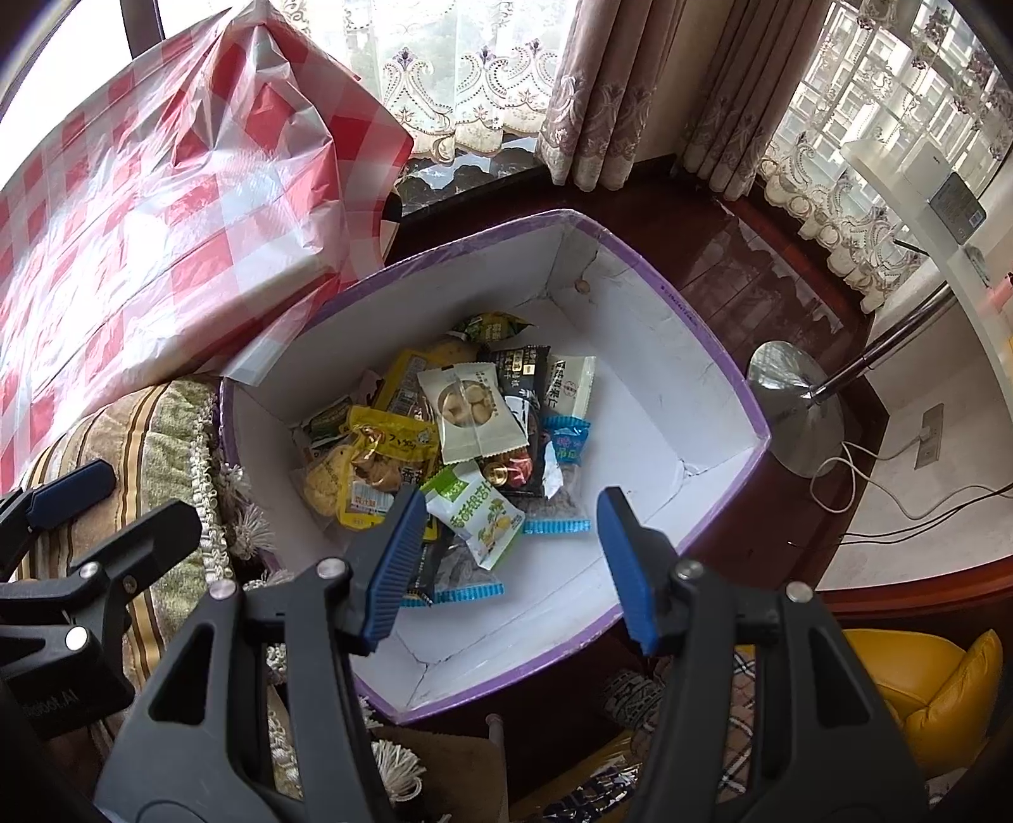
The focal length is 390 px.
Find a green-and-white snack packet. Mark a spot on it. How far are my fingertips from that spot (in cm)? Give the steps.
Where the fingertips would meet: pixel (514, 502), depth ~ 12.9 cm
Green-and-white snack packet: pixel (462, 498), depth ~ 25.6 cm
Ahead = object depth - fingertip depth = 25.6 - 12.9 = 12.7 cm
Right of the fingertips ~ -3.4 cm
Down from the fingertips ~ 3.3 cm
Total distance = sqrt(ahead**2 + right**2 + down**2) = sqrt(12.7**2 + (-3.4)**2 + 3.3**2) = 13.6 cm
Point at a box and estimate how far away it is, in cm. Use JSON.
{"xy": [680, 432], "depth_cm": 32.3}
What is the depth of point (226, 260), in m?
0.212
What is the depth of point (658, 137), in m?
1.089
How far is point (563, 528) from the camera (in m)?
0.291
